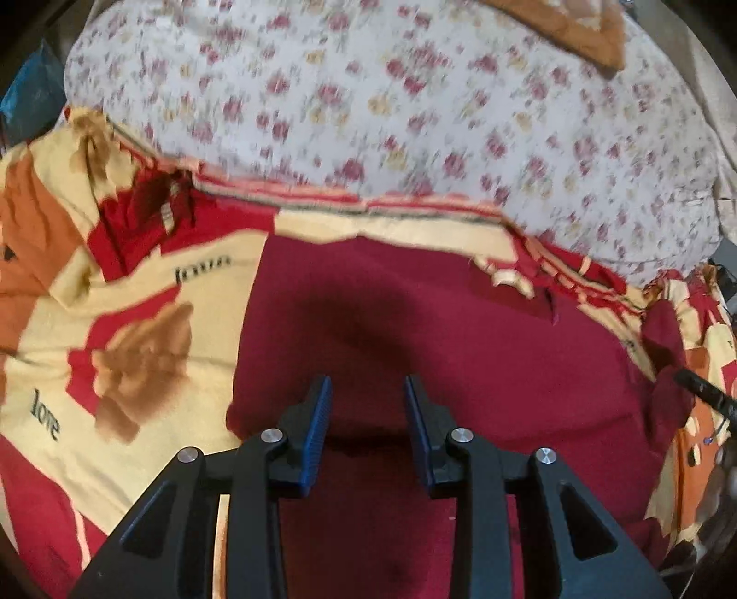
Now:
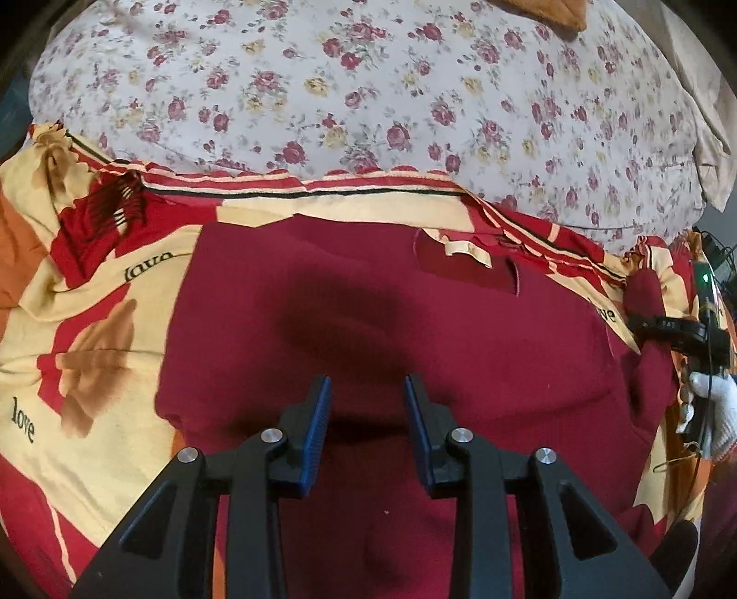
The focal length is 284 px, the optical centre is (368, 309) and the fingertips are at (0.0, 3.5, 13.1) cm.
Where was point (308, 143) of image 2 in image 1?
[369, 162]
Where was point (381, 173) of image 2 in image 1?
[436, 198]
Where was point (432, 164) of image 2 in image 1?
[483, 194]
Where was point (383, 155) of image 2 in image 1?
[440, 181]
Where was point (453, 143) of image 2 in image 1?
[503, 176]
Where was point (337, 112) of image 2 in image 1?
[399, 134]
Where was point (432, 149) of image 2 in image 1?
[484, 180]
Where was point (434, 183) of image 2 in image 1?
[483, 213]
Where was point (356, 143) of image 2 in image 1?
[416, 168]
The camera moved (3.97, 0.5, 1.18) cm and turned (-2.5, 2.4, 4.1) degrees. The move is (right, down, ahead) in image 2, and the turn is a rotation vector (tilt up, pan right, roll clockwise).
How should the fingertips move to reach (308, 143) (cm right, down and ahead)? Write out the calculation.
Match in image 1: (369, 162)
Lens distortion: too large to triangulate
Depth ~ 25.3 cm
Right of the camera ~ -6.2 cm
Down from the camera ~ -17.1 cm
From the fingertips = (right, down, depth) - fingertips = (-6.2, -17.1, 25.3) - (0.0, 3.5, 13.1) = (-6.2, -20.6, 12.2) cm
Is that point where the fingertips would close? no
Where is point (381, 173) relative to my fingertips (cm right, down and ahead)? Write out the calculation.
Match in image 1: (436, 198)
Lens distortion: too large to triangulate
Depth ~ 27.7 cm
Right of the camera ~ 1.3 cm
Down from the camera ~ -14.5 cm
From the fingertips = (right, down, depth) - fingertips = (1.3, -14.5, 27.7) - (0.0, 3.5, 13.1) = (1.3, -18.0, 14.6) cm
Is that point where the fingertips would close? no
